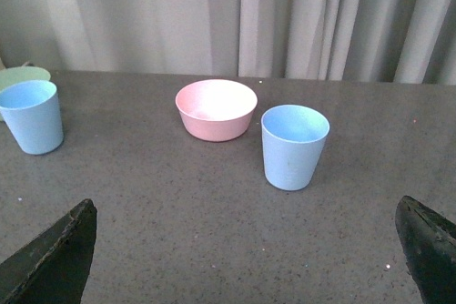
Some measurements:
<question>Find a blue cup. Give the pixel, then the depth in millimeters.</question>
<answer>(30, 115), 462 mm</answer>
